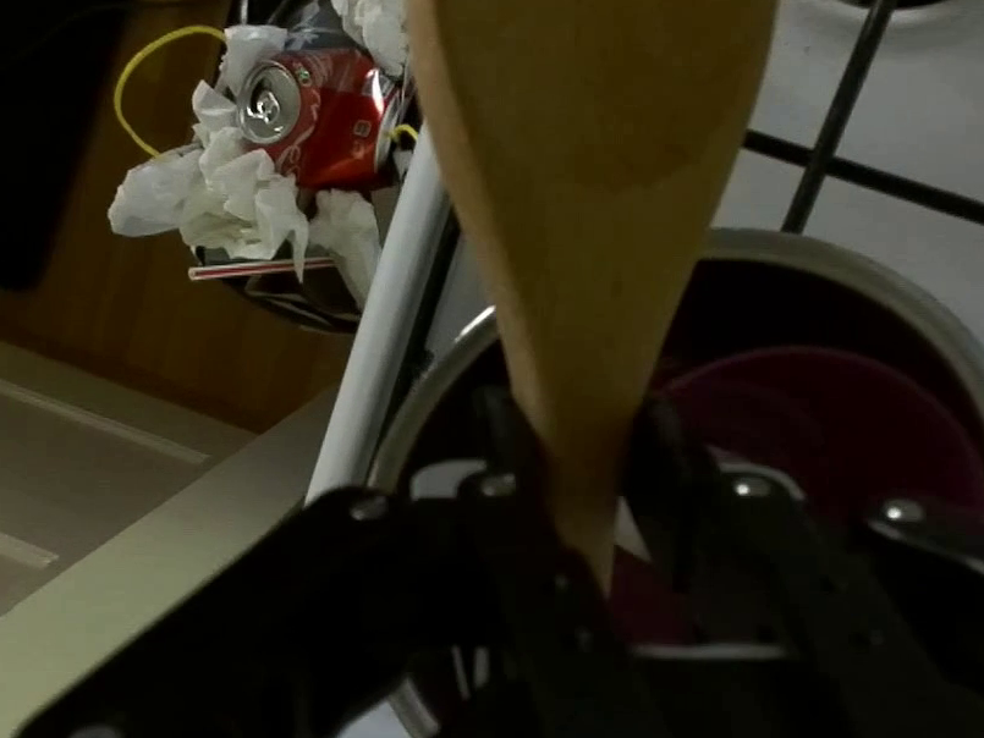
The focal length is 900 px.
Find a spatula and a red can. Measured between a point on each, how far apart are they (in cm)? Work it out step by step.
Spatula: at (591, 15), depth ≈ 12.8 cm
Red can: at (319, 106), depth ≈ 60.3 cm
Offset in the image plane ≈ 14.5 cm
Depth offset = 60.3 − 12.8 = 47.5 cm
Distance = √(offset in the image plane² + depth offset²) = √(14.5² + 47.5²) = 49.7 cm
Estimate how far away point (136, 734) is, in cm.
8.2
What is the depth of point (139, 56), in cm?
125.4
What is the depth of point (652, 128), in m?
0.14
